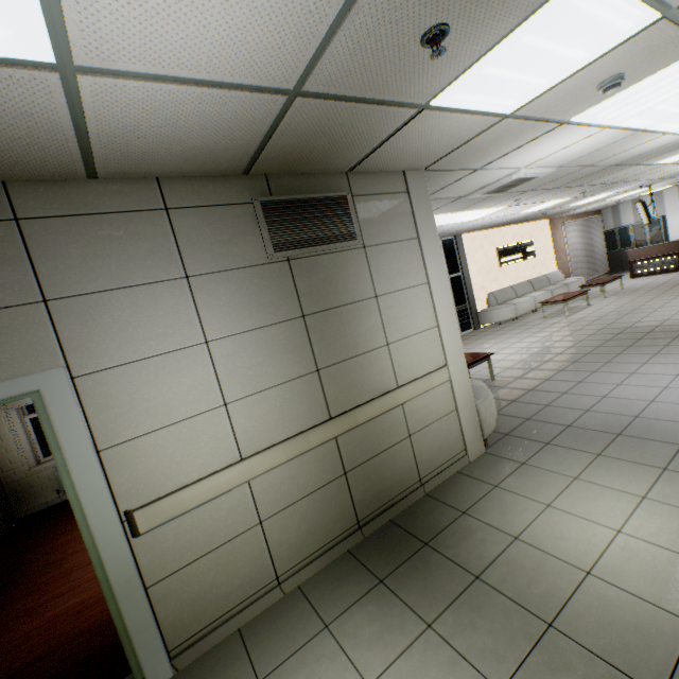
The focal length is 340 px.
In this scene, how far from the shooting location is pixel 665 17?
2.03m

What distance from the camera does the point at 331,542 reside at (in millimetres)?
2977

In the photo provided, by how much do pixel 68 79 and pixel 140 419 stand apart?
184 cm

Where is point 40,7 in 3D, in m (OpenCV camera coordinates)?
(-0.95, -1.05, 1.08)

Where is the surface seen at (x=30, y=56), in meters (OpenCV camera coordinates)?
(-1.12, -1.03, 1.23)

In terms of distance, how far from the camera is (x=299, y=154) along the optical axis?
2551 mm

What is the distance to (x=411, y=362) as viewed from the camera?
3527 mm

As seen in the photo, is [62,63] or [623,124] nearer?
[62,63]

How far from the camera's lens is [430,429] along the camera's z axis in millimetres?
3633

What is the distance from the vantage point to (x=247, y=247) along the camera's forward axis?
268cm

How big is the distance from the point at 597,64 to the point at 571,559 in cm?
346

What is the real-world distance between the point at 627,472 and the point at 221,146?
4268 millimetres

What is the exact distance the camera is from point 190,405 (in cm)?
243

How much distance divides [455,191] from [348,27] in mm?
4047

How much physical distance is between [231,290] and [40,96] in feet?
4.64

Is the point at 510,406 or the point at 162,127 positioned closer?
the point at 162,127

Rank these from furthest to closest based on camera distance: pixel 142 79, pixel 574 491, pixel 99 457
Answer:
1. pixel 574 491
2. pixel 99 457
3. pixel 142 79

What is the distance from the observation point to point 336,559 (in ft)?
9.68

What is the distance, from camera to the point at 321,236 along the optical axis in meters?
3.00

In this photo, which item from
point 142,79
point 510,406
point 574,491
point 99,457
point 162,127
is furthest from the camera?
point 510,406

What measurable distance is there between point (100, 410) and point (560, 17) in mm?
3437

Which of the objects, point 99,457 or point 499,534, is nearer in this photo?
point 99,457

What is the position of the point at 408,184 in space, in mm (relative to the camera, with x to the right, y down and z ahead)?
(728, -1629, 3559)
